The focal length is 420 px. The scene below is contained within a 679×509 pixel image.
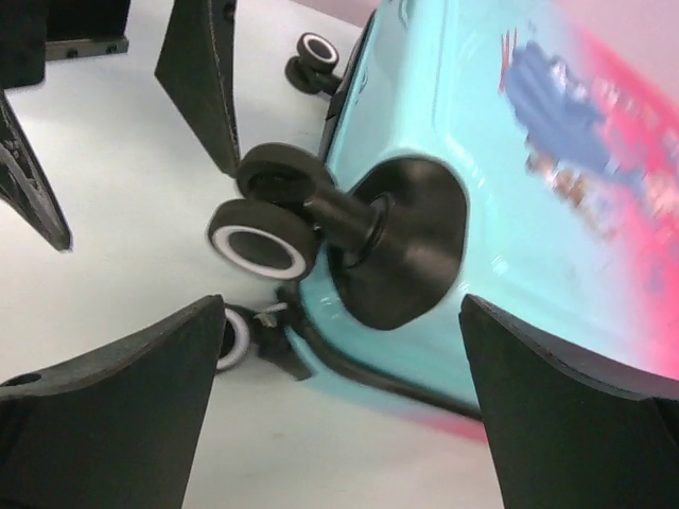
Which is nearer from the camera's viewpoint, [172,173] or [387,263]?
[387,263]

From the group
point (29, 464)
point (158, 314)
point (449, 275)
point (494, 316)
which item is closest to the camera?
point (29, 464)

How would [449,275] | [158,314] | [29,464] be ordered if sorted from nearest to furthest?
[29,464] < [449,275] < [158,314]

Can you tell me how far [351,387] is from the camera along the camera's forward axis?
0.390 m

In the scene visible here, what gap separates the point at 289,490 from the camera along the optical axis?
12.86 inches

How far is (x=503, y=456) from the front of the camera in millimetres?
107

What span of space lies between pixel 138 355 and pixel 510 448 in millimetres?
93

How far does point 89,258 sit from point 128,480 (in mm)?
304

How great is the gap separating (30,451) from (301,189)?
160 mm

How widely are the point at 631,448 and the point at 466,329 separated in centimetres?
8.2

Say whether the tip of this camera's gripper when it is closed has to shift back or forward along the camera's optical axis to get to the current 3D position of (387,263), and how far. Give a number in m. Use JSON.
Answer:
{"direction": "forward", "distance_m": 0.056}

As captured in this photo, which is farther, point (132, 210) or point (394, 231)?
point (132, 210)

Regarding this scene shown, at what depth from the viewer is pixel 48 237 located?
183 millimetres

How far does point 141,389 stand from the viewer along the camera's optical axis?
90 mm

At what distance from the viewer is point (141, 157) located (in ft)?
1.314

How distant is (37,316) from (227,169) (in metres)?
0.197

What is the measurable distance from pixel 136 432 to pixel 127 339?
2.3 centimetres

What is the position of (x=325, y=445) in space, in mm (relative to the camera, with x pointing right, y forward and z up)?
(-5, 355, -167)

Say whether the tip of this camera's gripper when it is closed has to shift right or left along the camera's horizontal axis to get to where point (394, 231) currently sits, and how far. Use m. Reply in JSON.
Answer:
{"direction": "right", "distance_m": 0.032}

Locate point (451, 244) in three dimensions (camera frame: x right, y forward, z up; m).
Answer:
(0.059, 0.202, 0.005)

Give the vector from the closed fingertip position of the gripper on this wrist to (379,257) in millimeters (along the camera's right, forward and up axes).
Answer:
(25, 56, 16)

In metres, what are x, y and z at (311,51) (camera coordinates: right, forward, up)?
(-0.026, 0.545, 0.272)

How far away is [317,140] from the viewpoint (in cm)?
51.8

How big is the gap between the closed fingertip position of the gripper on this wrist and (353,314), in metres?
0.089

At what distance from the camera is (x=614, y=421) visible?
62mm

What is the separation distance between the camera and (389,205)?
0.209 meters

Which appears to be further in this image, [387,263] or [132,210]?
[132,210]
